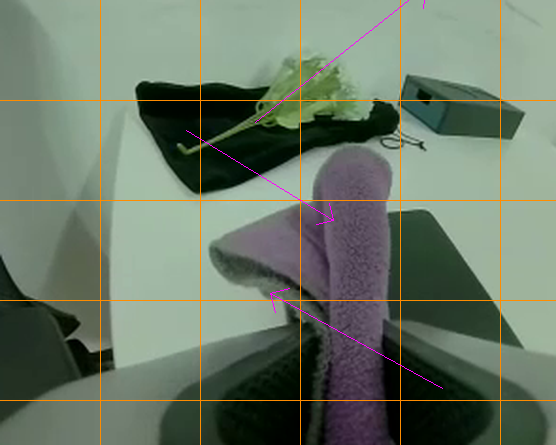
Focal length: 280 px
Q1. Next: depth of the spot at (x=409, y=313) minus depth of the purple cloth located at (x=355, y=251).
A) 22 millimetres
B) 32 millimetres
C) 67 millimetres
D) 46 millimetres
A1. C) 67 millimetres

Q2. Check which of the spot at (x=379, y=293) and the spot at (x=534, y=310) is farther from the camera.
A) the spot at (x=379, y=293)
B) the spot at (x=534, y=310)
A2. B) the spot at (x=534, y=310)

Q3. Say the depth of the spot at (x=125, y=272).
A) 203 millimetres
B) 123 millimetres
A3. A) 203 millimetres

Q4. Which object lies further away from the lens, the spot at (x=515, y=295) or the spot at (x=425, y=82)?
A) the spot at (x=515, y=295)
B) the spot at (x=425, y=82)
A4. B) the spot at (x=425, y=82)

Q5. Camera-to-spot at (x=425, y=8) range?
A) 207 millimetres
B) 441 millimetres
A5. B) 441 millimetres

